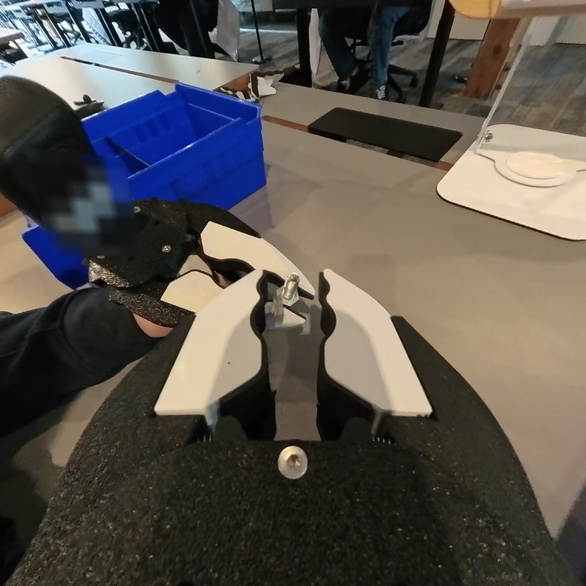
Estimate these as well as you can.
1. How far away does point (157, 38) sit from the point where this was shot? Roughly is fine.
2.94 meters
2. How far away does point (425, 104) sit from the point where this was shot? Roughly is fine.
1.62 meters
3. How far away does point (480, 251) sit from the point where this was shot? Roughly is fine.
0.27 meters
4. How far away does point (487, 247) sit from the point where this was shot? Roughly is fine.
0.27 meters
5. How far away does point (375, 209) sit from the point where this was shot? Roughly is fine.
0.33 meters
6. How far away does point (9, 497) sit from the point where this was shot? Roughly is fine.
0.19 meters
